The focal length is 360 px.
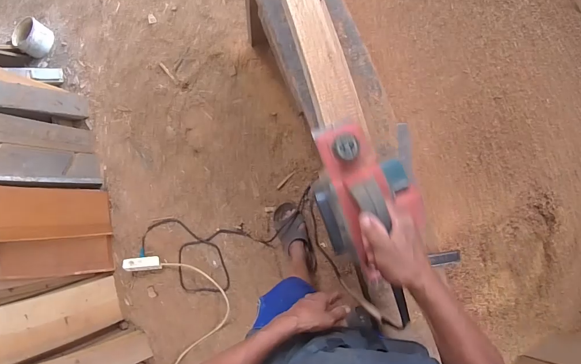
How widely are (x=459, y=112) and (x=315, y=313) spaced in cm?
67.1

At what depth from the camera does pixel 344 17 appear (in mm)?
711

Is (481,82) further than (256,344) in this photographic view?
Yes

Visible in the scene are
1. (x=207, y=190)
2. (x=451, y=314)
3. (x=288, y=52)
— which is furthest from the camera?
(x=207, y=190)

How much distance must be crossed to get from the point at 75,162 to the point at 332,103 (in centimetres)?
114.9

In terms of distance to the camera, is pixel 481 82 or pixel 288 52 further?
pixel 481 82

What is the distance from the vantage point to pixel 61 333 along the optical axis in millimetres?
1001

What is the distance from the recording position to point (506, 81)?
810 millimetres

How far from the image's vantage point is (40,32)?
1331mm

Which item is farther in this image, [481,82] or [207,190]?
[207,190]

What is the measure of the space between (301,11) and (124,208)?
115.3 cm

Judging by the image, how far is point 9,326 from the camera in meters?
0.811

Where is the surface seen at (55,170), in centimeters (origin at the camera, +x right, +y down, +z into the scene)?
(-88.8, -2.1, 113.6)

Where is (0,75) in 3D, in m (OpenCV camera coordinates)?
(-1.131, -0.384, 0.996)

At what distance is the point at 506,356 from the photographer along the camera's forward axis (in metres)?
0.965

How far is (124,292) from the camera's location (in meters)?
1.358

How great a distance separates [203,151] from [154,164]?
0.710 ft

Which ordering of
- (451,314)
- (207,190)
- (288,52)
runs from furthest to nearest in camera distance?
(207,190), (288,52), (451,314)

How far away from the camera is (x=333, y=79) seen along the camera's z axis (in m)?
0.598

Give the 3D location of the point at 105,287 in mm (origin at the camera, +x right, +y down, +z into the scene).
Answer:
(-751, 459, 1287)

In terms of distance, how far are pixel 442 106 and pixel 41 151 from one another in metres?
1.385

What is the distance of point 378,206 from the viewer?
450 millimetres

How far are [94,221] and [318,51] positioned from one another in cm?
119.5
